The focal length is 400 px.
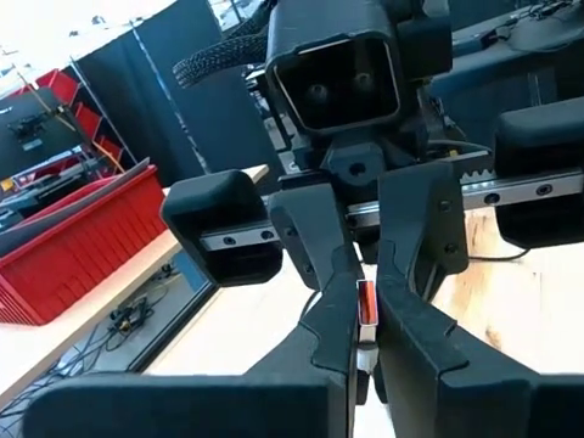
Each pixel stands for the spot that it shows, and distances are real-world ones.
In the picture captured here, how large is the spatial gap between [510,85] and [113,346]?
256.1 centimetres

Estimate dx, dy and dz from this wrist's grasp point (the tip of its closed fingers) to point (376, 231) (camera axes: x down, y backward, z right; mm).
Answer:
(-14, -75, 19)

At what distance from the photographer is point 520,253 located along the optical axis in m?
0.48

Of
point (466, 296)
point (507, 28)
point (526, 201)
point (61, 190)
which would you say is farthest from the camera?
point (61, 190)

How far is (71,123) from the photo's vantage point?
289.6 cm

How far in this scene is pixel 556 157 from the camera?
142 mm

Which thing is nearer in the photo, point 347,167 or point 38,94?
point 347,167

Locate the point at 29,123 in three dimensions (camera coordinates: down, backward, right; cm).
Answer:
(-61.1, -268.1, -167.0)

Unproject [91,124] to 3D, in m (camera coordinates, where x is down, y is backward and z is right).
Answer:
(-0.810, -3.552, -1.707)

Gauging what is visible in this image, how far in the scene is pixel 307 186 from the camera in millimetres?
159

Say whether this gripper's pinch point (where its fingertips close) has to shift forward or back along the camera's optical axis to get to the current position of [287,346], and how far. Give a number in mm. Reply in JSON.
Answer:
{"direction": "back", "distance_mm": 42}

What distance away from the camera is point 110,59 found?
3.64m

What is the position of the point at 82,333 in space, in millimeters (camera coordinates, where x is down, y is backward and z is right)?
(281, -1006, -509)

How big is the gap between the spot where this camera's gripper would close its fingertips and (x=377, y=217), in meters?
0.07

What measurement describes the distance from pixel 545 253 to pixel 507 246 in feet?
0.16

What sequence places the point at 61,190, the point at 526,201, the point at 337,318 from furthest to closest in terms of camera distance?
the point at 61,190, the point at 526,201, the point at 337,318

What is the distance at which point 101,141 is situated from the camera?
3604 mm

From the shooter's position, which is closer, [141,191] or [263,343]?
[263,343]

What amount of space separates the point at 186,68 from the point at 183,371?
48.6 centimetres

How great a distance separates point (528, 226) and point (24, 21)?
4.49 meters

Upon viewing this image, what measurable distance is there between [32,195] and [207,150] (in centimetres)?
156.6

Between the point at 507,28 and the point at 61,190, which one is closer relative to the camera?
the point at 507,28

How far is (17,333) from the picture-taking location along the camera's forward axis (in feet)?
3.67

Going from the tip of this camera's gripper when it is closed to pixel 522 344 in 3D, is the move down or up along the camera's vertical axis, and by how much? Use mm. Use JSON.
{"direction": "down", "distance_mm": 106}

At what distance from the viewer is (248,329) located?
23.36 inches

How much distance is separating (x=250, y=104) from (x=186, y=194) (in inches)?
131.63

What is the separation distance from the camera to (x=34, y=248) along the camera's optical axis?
107.0 centimetres
